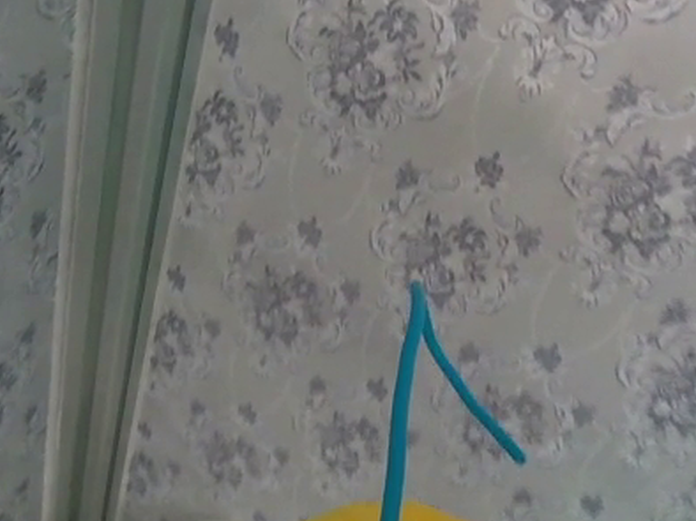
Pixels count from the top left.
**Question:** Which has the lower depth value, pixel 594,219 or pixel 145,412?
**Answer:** Pixel 594,219

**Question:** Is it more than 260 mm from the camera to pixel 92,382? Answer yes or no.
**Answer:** Yes

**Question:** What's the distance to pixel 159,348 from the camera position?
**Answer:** 385 mm

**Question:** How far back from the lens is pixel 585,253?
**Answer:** 263 mm

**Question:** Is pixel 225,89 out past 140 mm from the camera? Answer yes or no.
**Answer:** Yes

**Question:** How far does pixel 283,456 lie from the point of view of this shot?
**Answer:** 390 mm

